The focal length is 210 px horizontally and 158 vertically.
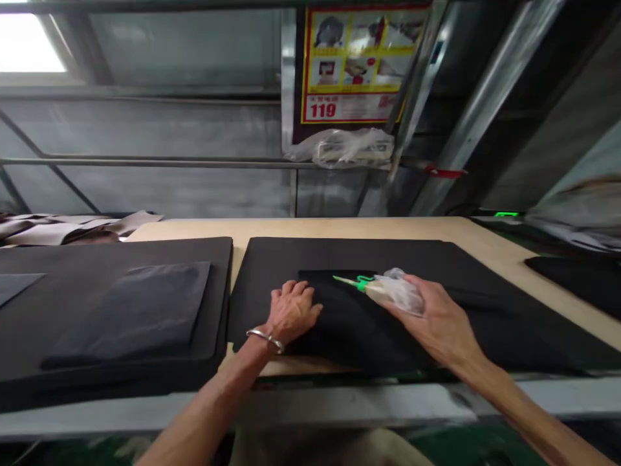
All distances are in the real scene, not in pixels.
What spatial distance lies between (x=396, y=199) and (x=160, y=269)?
5.875 feet

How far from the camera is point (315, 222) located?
80.5cm

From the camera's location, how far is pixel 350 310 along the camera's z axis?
40.7 centimetres

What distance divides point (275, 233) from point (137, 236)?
1.464 feet

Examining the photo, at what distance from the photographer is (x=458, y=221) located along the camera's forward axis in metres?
0.890

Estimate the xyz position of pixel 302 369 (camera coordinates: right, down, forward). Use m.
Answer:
(-0.014, 0.263, 0.301)

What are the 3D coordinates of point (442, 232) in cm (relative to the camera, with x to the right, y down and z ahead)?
(43.2, -0.2, 77.6)

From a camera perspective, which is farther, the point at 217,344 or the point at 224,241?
the point at 224,241

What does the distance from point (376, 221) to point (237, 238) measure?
0.517 metres

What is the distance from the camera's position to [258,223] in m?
0.782

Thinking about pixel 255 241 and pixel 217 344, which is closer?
pixel 217 344

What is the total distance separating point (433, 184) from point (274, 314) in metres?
1.109

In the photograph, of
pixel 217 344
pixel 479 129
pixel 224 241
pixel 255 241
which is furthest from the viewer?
pixel 479 129

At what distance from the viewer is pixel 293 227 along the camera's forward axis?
0.745 m

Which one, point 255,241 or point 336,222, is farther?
point 336,222

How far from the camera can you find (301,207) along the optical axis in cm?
171.7

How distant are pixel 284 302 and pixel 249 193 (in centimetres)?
136.5

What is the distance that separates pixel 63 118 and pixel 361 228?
2199mm

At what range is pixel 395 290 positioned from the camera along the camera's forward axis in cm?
32.7

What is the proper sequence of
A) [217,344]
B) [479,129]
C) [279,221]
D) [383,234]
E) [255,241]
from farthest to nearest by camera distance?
1. [479,129]
2. [279,221]
3. [383,234]
4. [255,241]
5. [217,344]

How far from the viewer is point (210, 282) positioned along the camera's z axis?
0.393 metres

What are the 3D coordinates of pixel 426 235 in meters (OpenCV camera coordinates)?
(0.369, 0.011, 0.745)

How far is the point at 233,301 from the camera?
0.407m
